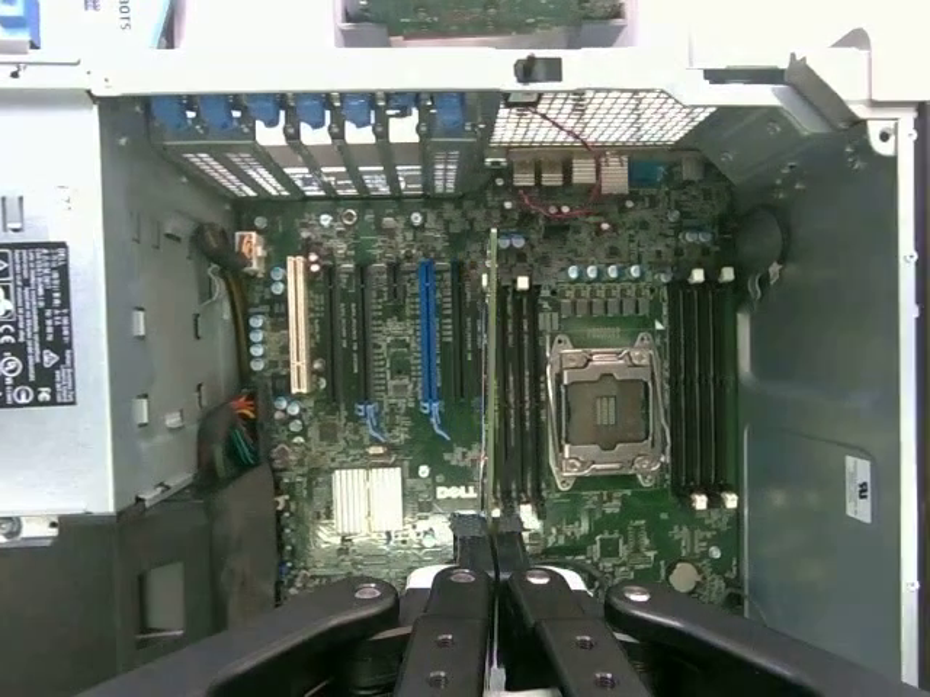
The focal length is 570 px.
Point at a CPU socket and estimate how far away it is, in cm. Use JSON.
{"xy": [608, 429], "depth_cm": 37.8}
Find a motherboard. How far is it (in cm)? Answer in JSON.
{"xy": [427, 385], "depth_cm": 36.4}
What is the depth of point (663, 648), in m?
0.09
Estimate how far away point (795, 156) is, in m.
0.28
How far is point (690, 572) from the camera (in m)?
0.38
